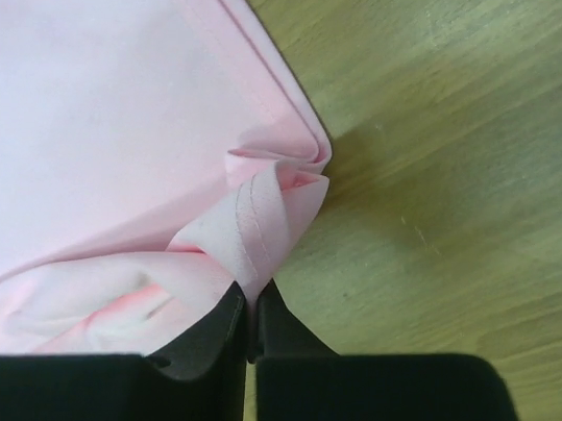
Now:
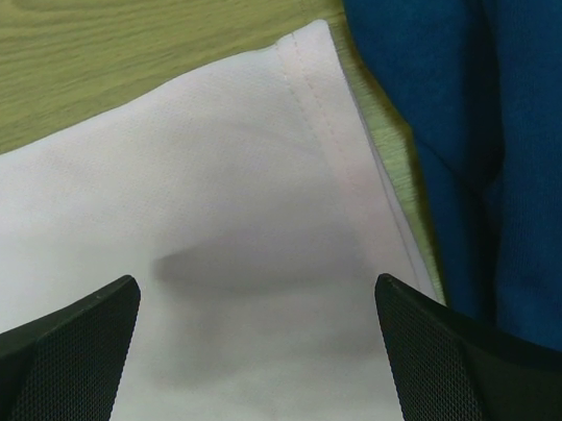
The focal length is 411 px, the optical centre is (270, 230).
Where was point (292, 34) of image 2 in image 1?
out of view
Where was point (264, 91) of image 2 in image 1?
out of view
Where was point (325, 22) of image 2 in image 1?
out of view
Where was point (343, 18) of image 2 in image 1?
out of view
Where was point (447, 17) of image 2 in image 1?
out of view
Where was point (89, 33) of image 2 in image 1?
out of view
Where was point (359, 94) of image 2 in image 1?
out of view
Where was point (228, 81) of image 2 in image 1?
out of view
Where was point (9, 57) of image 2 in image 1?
out of view
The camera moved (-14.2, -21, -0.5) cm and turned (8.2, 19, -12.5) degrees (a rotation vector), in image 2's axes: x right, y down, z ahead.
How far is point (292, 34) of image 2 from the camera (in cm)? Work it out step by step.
Same point in image 1: out of view, so can't triangulate
Depth: about 15.0 cm
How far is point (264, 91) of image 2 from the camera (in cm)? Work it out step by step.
Same point in image 1: out of view, so can't triangulate
Depth: about 15.5 cm
